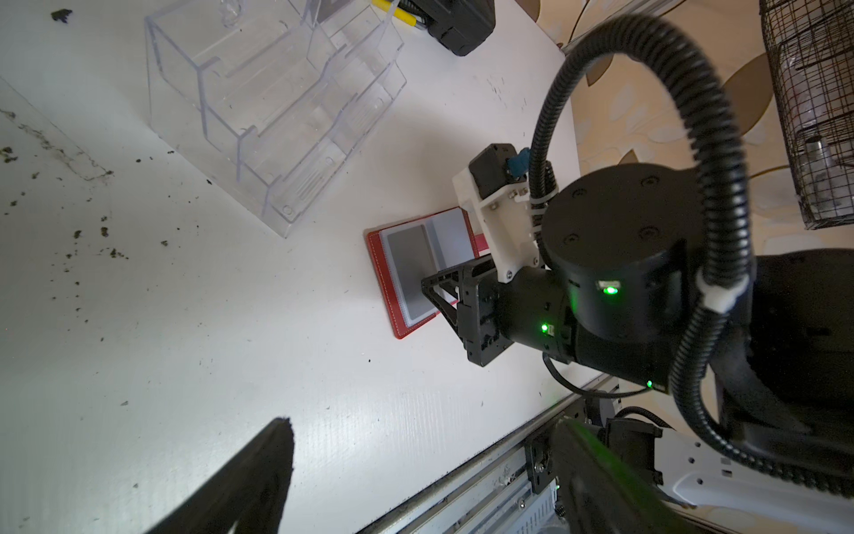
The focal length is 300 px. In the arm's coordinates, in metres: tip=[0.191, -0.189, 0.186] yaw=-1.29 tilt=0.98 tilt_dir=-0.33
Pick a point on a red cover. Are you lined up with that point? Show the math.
Red cover: pixel (375, 243)
Where the gripper would land if lowered vertically: (275, 391)
Error right in the image ~ 0.071 m
Error up in the image ~ 0.123 m
Image right, in the arm's axes = (cos(yaw), sin(yaw)) = (cos(-1.29), sin(-1.29)) = (0.277, -0.961)
Image up, in the arm's axes = (-sin(yaw), cos(yaw)) = (0.961, 0.277)
Move = error right * image right + error up * image up = 0.071 * (0.277, -0.961) + 0.123 * (0.961, 0.277) = (0.138, -0.034) m
New position = tip + move = (0.191, -0.189) + (0.138, -0.034) = (0.329, -0.223) m
Length of the move = sqrt(0.138**2 + (-0.034)**2) = 0.142 m
Lined up (within 0.02 m)? 0.142 >= 0.02, so no
